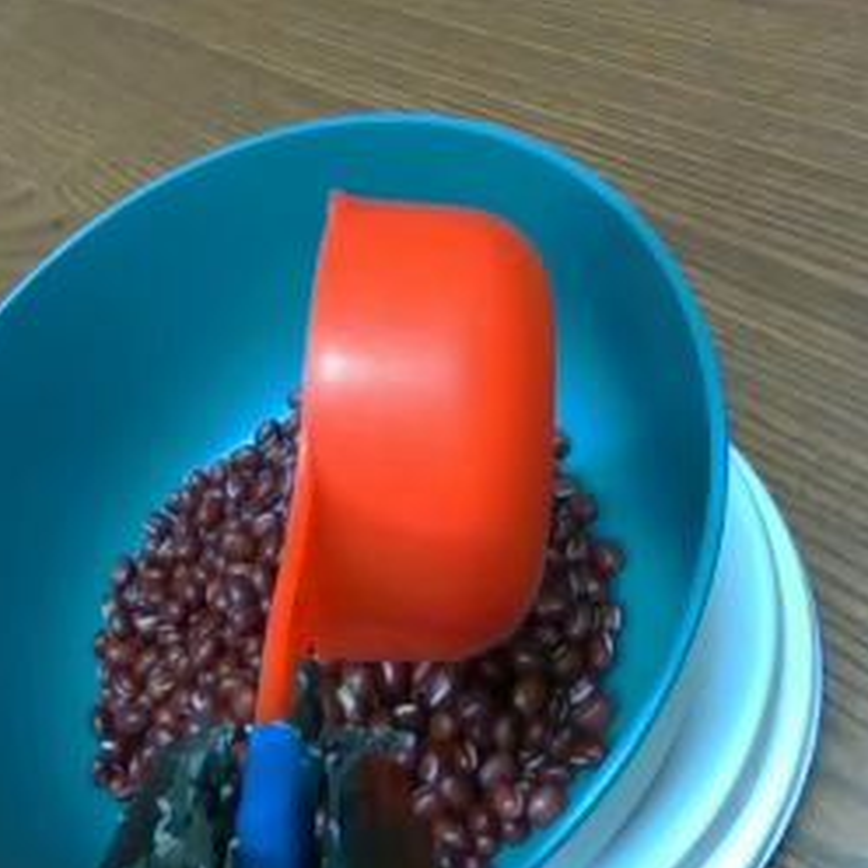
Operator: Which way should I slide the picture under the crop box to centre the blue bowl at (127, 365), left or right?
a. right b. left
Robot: a.
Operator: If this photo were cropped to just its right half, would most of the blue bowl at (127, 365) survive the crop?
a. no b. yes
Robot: a.
